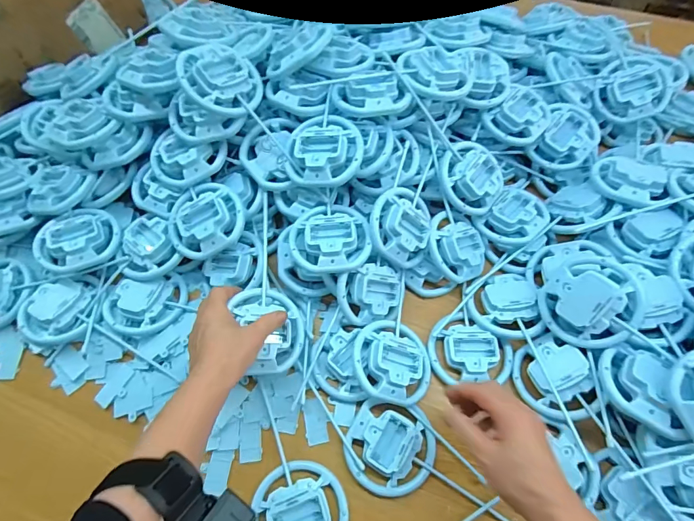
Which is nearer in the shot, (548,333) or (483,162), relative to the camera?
(548,333)

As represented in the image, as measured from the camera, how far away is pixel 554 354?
46.8 cm

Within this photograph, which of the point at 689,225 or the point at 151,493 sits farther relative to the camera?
the point at 689,225

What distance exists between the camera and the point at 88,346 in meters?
0.509

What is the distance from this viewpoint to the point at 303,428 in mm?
473

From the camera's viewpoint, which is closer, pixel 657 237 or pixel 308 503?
pixel 308 503

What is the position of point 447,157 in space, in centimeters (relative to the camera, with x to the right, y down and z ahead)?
(14.0, -14.4, 54.6)

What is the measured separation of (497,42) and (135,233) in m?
0.618

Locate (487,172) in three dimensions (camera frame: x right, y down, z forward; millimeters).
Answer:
(201, -125, 557)

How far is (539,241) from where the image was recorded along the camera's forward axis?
0.555 m

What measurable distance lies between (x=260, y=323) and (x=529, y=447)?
11.10 inches

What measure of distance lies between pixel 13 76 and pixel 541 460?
957 millimetres

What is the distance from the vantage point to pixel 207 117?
0.509 meters

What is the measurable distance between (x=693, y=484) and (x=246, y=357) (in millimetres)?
448

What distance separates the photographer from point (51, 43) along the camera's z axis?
2.348 ft

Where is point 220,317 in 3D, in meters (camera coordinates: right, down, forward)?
(-0.132, 0.060, 0.408)

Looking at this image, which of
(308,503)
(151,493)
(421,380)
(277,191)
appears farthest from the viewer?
(277,191)

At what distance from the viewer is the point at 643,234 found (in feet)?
1.632

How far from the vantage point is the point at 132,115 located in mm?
533

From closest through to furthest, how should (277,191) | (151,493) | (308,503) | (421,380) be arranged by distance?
(151,493)
(308,503)
(421,380)
(277,191)

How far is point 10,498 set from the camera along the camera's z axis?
1.477 ft

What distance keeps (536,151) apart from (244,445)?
1.923 ft

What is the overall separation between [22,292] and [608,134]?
94.8cm
